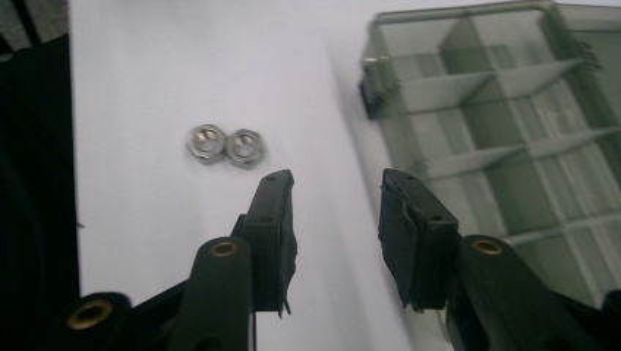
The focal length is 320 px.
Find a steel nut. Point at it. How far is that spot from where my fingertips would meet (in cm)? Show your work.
Where the fingertips would meet: at (335, 193), depth: about 11.2 cm
Steel nut: at (245, 144), depth: about 20.2 cm
Ahead = object depth - fingertip depth = 20.2 - 11.2 = 9.0 cm
Right of the fingertips: about -5.0 cm
Down from the fingertips: about -2.6 cm
Straight-line distance = sqrt(ahead^2 + right^2 + down^2) = sqrt(9.0^2 + (-5.0)^2 + (-2.6)^2) = 10.6 cm
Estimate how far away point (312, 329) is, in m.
0.17
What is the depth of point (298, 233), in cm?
19.0
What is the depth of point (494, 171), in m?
0.20
